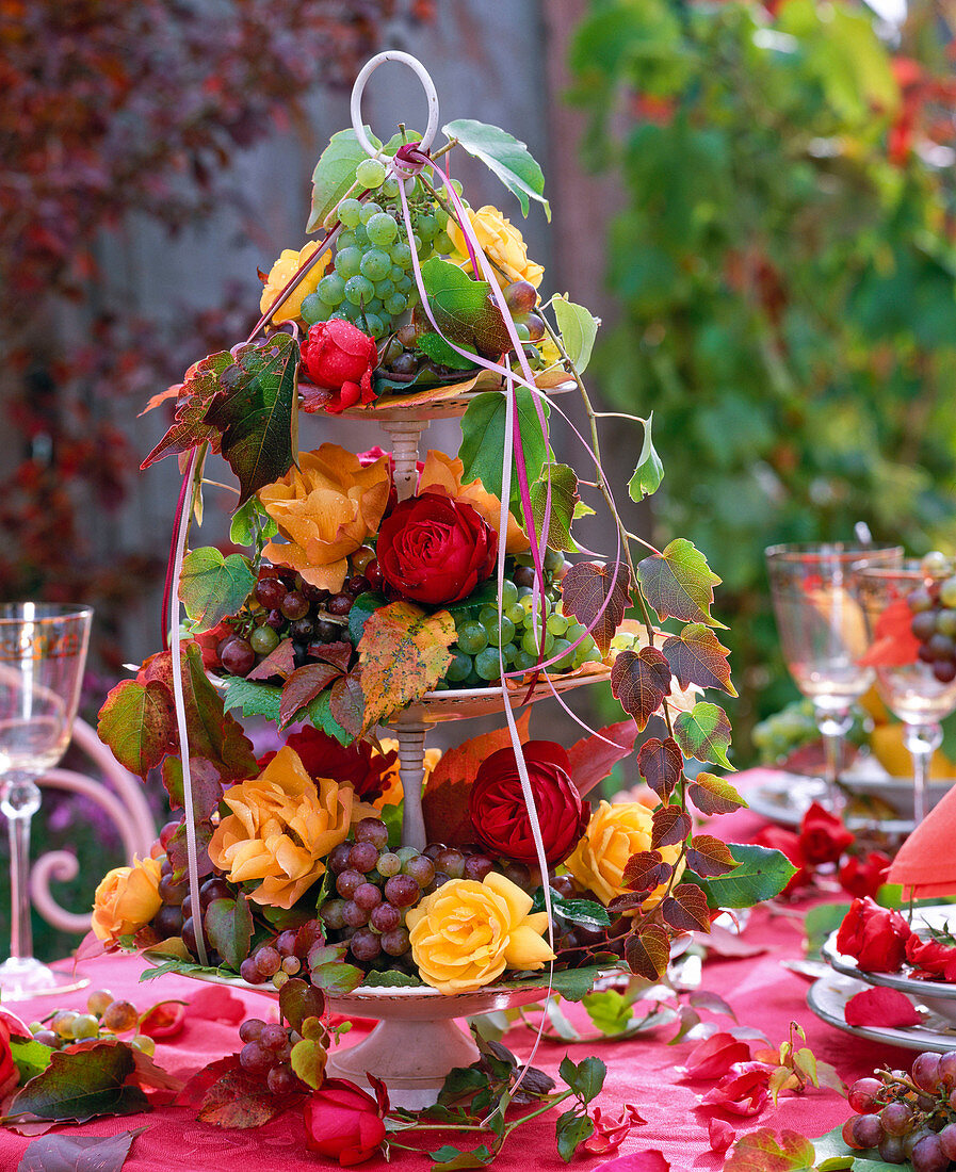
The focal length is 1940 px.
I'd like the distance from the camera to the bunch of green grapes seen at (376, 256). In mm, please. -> approximately 1095 millimetres
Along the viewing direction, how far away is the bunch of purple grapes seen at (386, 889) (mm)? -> approximately 1080 millimetres
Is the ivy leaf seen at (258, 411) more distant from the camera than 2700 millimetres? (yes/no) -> no
